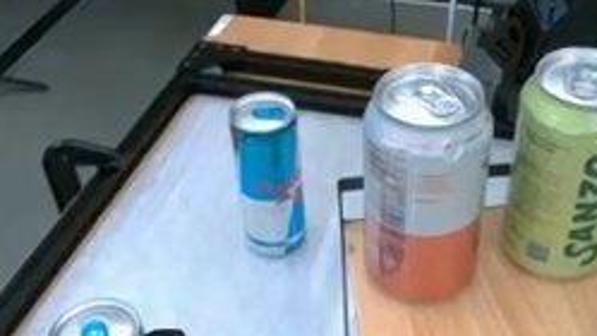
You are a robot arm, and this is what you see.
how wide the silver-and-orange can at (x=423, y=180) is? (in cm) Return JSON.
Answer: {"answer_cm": 6.1}
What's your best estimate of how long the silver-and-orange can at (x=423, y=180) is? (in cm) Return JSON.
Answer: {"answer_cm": 13.0}
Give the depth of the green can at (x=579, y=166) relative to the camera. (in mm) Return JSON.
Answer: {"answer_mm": 394}
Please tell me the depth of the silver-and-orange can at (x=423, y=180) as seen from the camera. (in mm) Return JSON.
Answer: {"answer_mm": 377}
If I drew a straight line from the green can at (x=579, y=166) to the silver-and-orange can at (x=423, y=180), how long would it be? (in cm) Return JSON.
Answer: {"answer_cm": 8.2}
